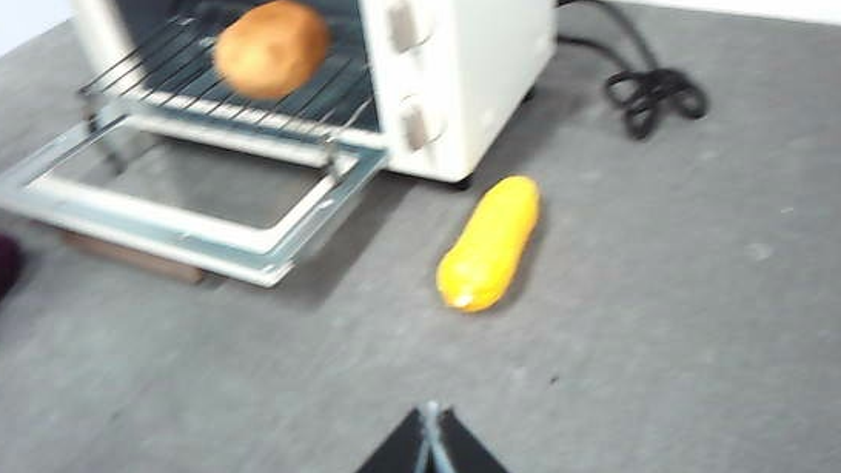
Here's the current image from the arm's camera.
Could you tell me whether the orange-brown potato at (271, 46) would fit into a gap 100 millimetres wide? Yep
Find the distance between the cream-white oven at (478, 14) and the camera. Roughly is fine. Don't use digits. Four hundred seventy-two millimetres
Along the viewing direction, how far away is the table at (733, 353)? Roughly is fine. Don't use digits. Four hundred twenty-six millimetres
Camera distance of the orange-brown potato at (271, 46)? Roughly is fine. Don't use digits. Four hundred ninety-seven millimetres
